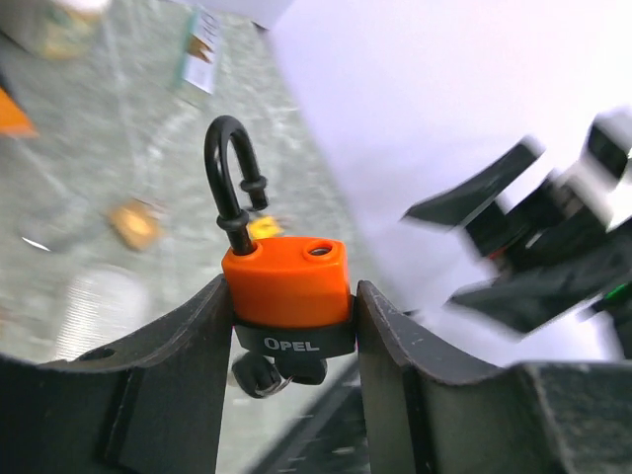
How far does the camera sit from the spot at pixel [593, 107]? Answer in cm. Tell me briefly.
I'd estimate 58.1 cm.
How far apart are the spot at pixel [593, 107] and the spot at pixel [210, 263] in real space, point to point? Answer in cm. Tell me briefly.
About 61.9 cm.
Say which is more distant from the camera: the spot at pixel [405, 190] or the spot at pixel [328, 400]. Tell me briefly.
The spot at pixel [405, 190], by depth.
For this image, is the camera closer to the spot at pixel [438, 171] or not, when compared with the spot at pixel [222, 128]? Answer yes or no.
No.
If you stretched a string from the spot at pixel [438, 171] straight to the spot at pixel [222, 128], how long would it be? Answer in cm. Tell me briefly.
Roughly 68.8 cm in a straight line.
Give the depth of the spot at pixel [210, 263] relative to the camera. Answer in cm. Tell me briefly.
I'd say 54.9 cm.
